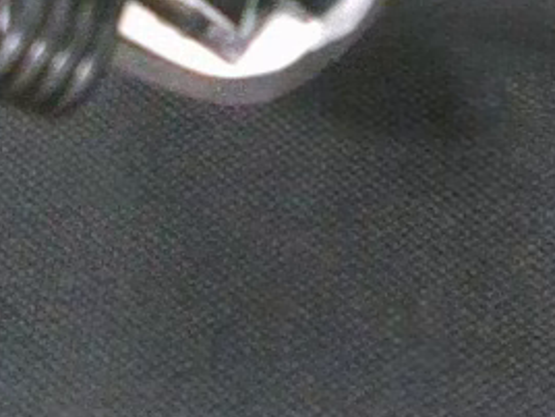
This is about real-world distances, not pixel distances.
Operator: Give an estimate of the distance between point [367, 372] and point [208, 266].
Robot: 0.7 inches
Operator: What depth would a depth sensor at the camera report for point [162, 270]?
Robot: 4.6 inches
Operator: How far apart, point to point, are point [162, 270] and point [286, 125]?
Robot: 0.8 inches
Operator: In this picture, how far from the camera is point [367, 372]?
Robot: 4.4 inches
Operator: What's the camera's distance to point [73, 158]?
Robot: 4.9 inches
Operator: Depth of point [342, 119] from the viewer?
Robot: 4.9 inches
Operator: Give me the direct distance from point [404, 25] to point [73, 158].
Robot: 1.4 inches
